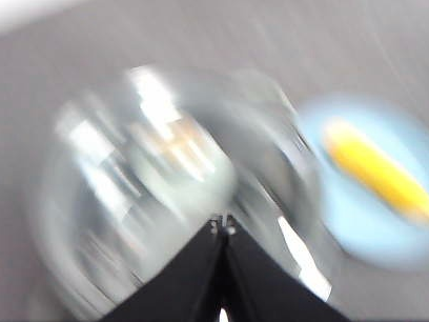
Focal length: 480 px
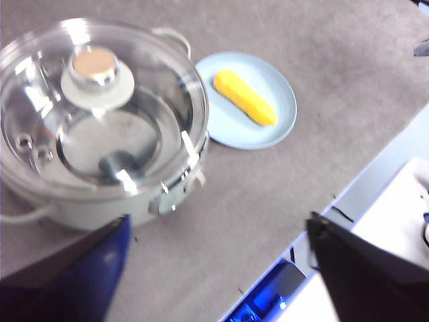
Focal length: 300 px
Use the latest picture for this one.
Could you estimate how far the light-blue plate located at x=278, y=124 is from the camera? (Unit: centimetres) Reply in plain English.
53.6cm.
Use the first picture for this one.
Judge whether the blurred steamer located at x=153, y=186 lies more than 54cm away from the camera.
Nope.
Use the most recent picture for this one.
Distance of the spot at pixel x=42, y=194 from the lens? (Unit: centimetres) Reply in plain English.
It's about 29.1cm away.
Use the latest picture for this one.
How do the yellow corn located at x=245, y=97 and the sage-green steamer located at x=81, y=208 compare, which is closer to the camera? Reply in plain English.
The sage-green steamer is closer to the camera.
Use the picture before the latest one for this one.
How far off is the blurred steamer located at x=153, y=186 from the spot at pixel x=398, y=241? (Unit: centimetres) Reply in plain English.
approx 29.5cm
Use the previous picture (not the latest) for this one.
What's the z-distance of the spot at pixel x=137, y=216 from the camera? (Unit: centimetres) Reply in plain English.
46.1cm, roughly.
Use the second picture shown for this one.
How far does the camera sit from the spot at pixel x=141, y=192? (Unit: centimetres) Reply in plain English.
31.1cm.
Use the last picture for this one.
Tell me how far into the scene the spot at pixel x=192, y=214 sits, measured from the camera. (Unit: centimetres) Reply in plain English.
About 44.8cm.
